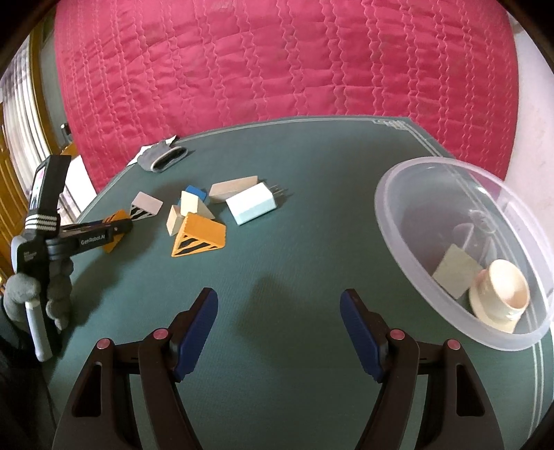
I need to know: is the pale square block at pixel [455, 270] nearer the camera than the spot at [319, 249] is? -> yes
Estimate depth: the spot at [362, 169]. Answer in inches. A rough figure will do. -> Close to 10 inches.
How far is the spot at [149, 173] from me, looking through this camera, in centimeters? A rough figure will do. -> Estimated at 39 centimeters.
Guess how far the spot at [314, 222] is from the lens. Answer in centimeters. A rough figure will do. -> The camera is 20 centimeters from the spot at [314, 222].
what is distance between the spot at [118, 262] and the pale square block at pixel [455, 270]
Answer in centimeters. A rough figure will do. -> It comes to 33 centimeters.
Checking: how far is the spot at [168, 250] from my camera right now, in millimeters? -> Looks like 205 millimeters.
